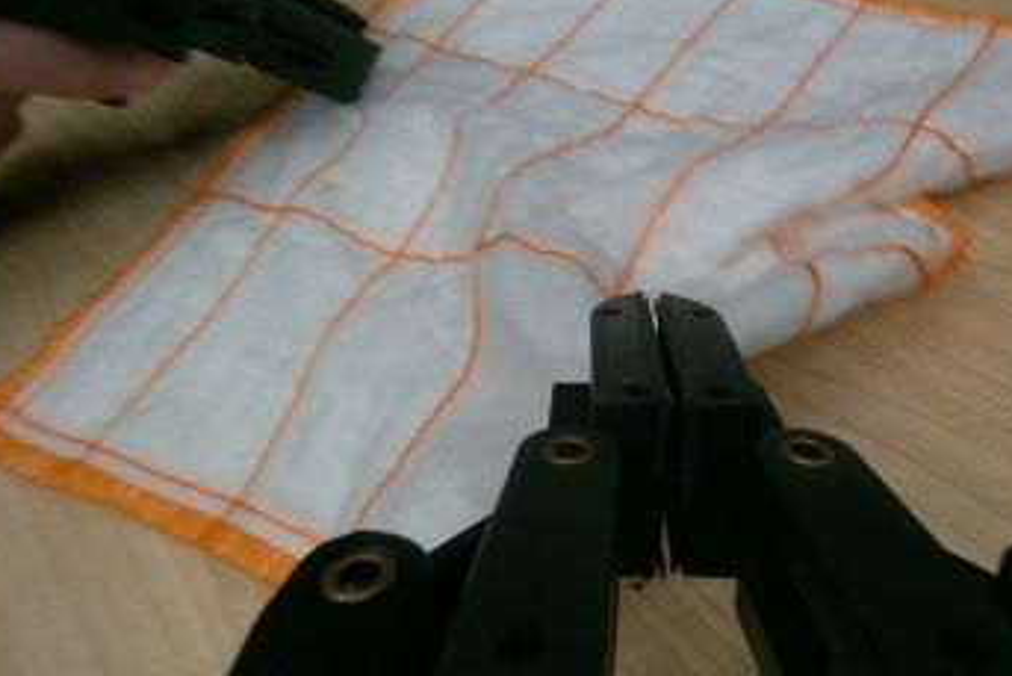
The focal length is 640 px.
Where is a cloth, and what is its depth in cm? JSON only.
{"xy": [408, 264], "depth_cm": 18.5}
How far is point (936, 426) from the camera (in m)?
0.142
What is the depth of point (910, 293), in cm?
16.3
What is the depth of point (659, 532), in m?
0.079
